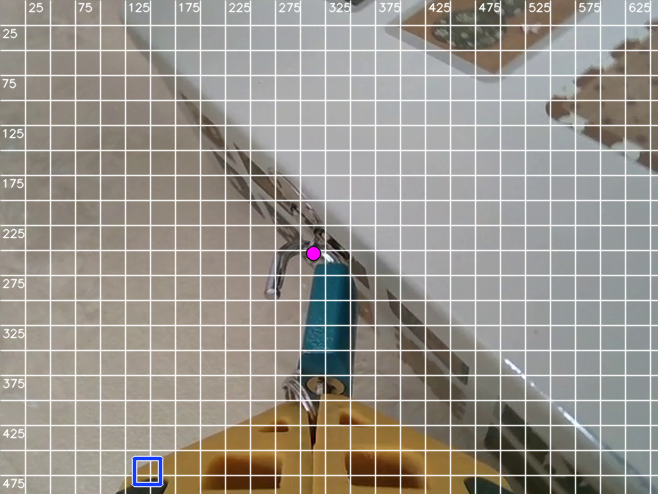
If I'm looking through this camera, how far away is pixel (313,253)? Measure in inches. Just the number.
5
